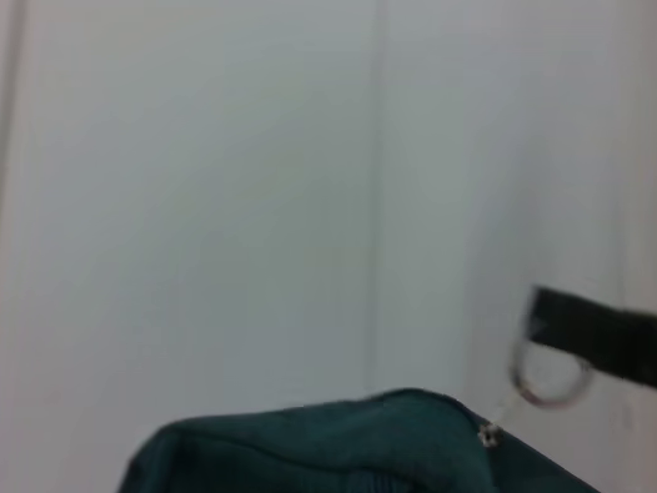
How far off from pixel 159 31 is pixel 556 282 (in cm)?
73.3

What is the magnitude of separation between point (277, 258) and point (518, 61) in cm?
56.5

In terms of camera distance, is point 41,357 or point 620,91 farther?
point 620,91

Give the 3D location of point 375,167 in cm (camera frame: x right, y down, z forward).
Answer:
(4.6, -7.7, 74.6)

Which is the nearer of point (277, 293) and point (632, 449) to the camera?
point (277, 293)

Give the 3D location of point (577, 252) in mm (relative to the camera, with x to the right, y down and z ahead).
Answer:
(371, 9, 1160)

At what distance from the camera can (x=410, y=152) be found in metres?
0.801

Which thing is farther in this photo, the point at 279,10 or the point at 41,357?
the point at 279,10

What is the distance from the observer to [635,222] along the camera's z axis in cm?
140.6

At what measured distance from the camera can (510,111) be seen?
99.9 cm

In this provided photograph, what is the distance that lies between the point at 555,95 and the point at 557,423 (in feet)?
1.531

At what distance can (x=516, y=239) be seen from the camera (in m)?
0.994

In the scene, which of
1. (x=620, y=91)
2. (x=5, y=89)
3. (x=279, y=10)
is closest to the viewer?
(x=5, y=89)

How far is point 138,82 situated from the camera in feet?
1.700

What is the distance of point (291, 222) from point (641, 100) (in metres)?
1.086

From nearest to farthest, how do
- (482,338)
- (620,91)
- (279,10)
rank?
(279,10), (482,338), (620,91)

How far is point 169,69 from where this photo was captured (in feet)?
1.774

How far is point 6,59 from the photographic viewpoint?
442 mm

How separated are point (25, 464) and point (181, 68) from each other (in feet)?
0.947

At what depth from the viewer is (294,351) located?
63.5 centimetres

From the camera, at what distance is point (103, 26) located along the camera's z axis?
0.497 metres

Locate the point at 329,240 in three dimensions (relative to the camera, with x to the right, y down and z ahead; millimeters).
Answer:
(1, -6, 680)

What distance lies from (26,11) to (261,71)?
0.209 m
